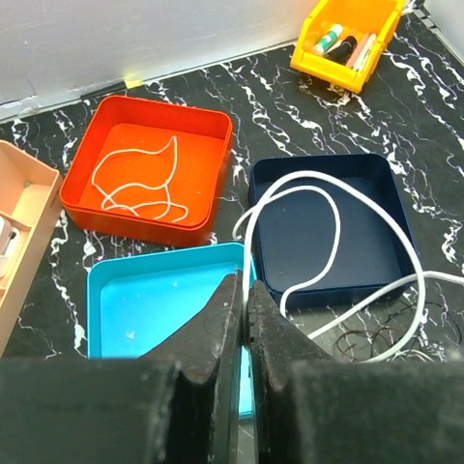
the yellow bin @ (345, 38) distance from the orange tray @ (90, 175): 47.9 cm
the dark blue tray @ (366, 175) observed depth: 58.5 cm
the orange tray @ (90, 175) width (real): 19.6 cm
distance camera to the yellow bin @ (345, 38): 70.9 cm
